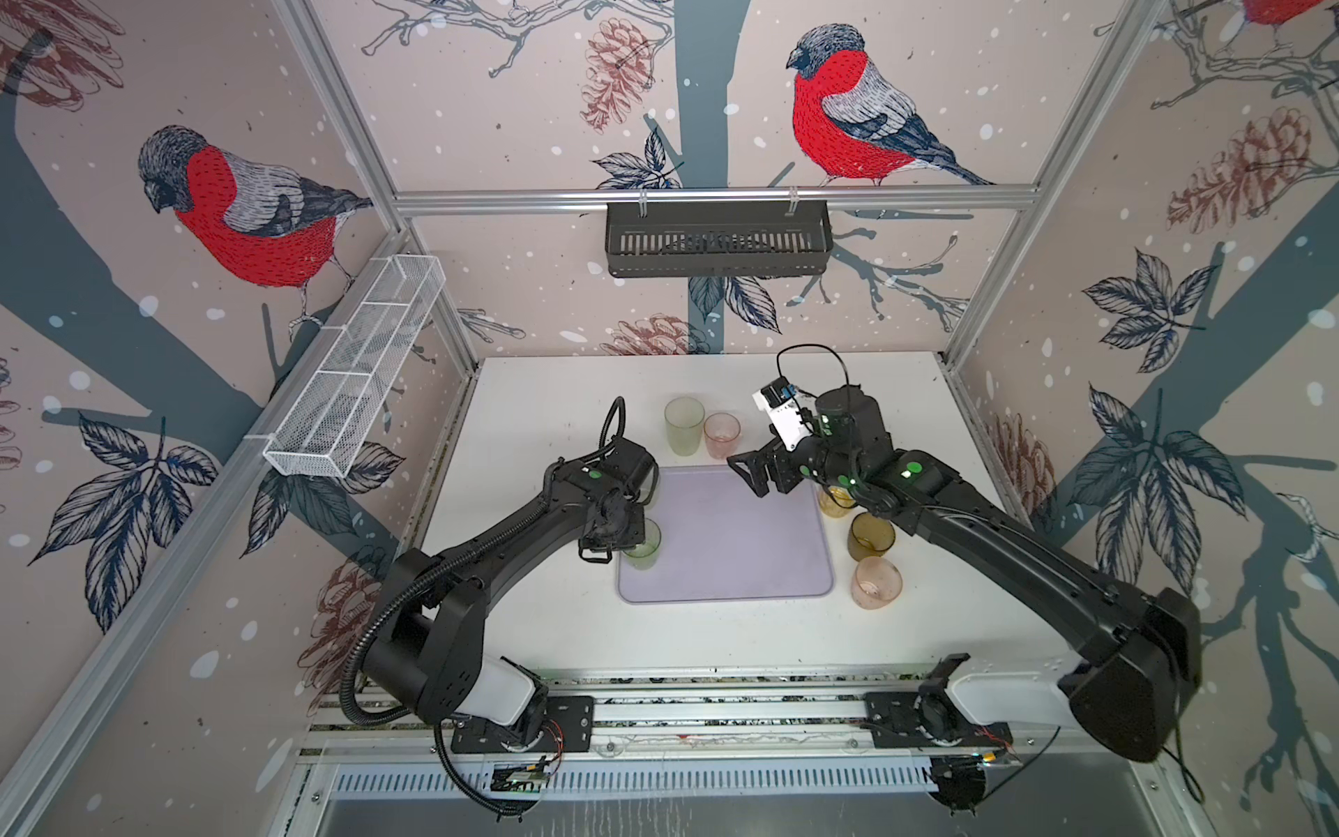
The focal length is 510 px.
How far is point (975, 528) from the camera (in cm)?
49.3
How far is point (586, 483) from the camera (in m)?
0.616
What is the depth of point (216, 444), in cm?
62.9
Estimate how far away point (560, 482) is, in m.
0.609
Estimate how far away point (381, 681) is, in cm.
43.6
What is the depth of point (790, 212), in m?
0.935
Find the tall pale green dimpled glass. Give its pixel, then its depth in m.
(683, 416), 0.986 m
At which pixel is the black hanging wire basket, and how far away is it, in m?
(644, 240), 0.952 m
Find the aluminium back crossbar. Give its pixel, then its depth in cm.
(615, 200), 94.5 cm
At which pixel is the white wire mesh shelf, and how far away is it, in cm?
(314, 438), 70.3 cm
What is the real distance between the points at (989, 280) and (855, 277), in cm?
27.9
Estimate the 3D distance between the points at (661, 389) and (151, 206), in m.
0.870
